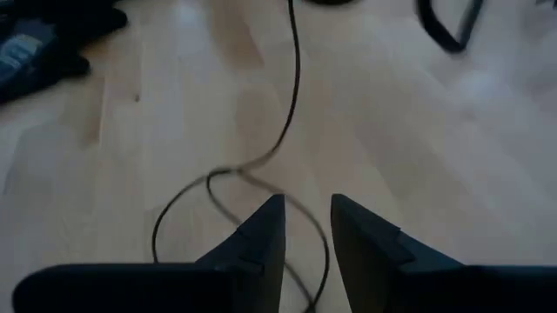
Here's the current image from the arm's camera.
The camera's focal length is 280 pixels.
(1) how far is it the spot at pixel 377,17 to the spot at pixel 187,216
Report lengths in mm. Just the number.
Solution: 271
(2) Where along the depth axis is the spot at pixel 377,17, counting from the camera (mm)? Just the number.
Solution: 297
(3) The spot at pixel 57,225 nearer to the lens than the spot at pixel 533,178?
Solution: No
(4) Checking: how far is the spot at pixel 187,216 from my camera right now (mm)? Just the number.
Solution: 204
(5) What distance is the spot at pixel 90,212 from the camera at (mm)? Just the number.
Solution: 219
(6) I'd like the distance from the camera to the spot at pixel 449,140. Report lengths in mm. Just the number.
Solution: 205
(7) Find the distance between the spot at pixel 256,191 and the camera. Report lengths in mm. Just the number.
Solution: 207
